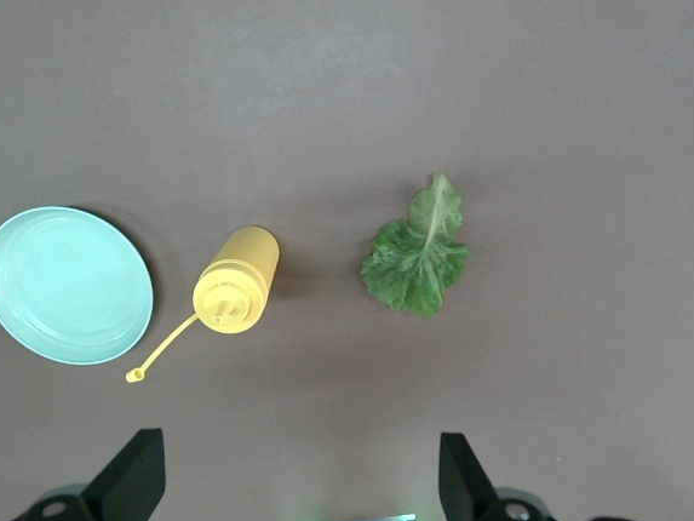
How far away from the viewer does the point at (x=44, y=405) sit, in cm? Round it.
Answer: 61 cm.
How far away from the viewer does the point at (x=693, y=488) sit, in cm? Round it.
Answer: 68 cm.
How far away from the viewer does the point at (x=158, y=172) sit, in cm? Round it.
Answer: 53 cm.
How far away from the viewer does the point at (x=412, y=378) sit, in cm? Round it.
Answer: 62 cm.
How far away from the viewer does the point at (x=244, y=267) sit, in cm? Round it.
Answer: 42 cm.
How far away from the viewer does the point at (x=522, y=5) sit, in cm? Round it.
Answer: 49 cm.
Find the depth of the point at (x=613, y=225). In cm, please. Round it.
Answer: 56 cm.
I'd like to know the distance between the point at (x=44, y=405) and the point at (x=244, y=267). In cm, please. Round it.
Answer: 41 cm.
